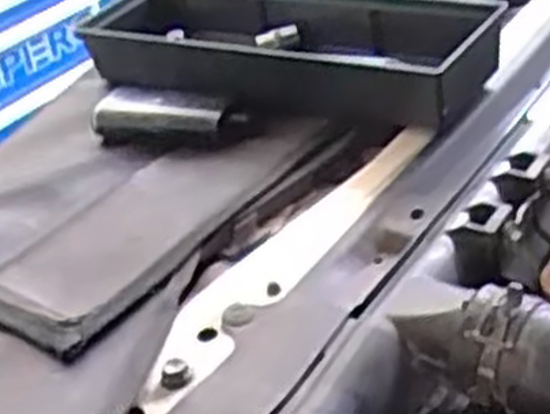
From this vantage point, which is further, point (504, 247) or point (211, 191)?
point (211, 191)

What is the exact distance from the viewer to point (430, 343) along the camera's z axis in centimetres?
43.0

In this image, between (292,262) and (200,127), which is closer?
(292,262)

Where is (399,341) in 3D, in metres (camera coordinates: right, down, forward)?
(0.053, 0.056, 0.429)

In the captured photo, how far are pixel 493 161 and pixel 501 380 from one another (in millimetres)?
157

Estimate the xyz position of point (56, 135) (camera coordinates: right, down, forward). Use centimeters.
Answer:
(-13.6, -4.5, 65.9)

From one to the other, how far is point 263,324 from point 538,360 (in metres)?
0.129

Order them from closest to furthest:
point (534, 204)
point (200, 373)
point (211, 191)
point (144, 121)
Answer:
point (200, 373) < point (534, 204) < point (211, 191) < point (144, 121)

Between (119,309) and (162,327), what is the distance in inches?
1.07

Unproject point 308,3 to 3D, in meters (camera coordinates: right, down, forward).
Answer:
(0.022, -0.137, 0.679)

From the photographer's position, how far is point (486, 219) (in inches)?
18.99

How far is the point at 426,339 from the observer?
1.414ft

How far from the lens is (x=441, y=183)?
1.782 ft

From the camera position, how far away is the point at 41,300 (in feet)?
1.682

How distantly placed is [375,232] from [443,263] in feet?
0.169

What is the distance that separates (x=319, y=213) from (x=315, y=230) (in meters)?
0.016

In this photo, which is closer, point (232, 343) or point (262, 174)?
point (232, 343)

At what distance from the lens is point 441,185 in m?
0.540

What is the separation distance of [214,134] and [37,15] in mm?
1607

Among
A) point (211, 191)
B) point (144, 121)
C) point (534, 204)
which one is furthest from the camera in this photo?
point (144, 121)

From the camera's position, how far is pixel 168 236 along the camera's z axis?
536mm

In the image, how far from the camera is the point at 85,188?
1.944 feet

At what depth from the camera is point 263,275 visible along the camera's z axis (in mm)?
499
